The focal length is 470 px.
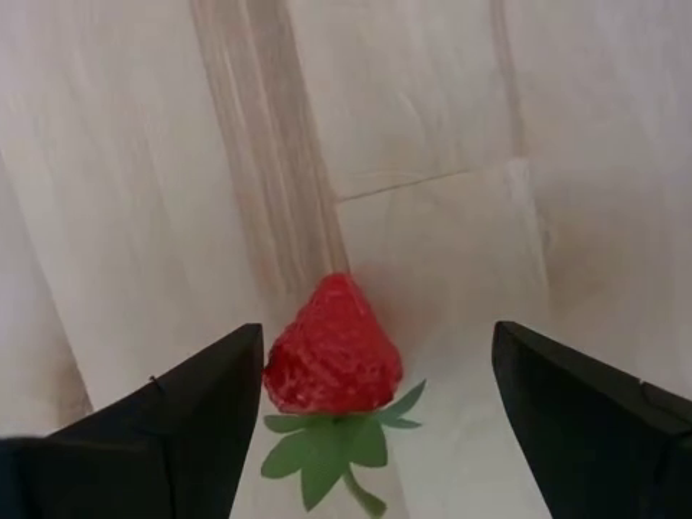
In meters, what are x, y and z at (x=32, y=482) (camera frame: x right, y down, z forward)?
(-0.025, 0.018, 0.036)

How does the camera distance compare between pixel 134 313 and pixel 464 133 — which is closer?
pixel 464 133

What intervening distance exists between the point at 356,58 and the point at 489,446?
104 mm

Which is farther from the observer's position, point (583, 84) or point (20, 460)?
point (583, 84)

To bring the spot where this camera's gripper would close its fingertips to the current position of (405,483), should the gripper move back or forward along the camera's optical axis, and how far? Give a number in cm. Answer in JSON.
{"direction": "forward", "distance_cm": 2.2}

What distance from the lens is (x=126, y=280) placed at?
133 mm

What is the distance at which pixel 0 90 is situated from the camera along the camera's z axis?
4.99 inches

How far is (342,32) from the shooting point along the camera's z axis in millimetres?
108

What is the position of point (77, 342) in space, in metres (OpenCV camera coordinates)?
(-0.083, 0.026, 0.141)

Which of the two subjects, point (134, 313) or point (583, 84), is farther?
point (134, 313)

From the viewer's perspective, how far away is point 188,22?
11.4 cm

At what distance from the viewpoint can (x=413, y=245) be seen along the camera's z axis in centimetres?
11.6

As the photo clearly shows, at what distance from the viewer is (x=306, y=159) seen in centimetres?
11.6

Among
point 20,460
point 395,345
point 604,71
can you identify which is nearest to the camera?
point 20,460

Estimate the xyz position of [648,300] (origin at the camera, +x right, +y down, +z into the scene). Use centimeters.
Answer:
(7.0, 1.0, 10.9)

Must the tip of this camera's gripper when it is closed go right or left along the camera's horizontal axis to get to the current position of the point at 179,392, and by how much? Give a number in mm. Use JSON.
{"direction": "left", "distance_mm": 32}

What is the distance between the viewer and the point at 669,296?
4.25 inches

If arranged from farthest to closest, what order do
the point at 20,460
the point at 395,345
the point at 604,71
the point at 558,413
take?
the point at 395,345 > the point at 604,71 > the point at 558,413 > the point at 20,460

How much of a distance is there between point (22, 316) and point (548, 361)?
15.0cm

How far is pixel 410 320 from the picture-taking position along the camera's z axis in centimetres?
12.0

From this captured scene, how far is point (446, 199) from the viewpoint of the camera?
11.2 cm

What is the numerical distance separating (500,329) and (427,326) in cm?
2.1

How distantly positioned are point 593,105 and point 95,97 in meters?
0.12

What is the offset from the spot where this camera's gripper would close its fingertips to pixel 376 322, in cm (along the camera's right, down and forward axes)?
(0.0, -0.4, 0.5)

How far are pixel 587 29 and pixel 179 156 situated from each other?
100mm

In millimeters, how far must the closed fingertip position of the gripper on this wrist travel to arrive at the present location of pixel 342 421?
22

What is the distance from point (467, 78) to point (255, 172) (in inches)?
2.18
